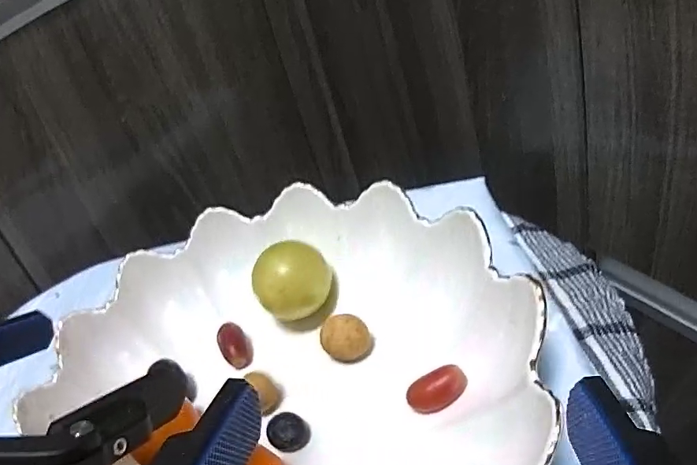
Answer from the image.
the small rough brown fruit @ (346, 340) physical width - 1.1 inches
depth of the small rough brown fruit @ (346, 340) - 10.1 inches
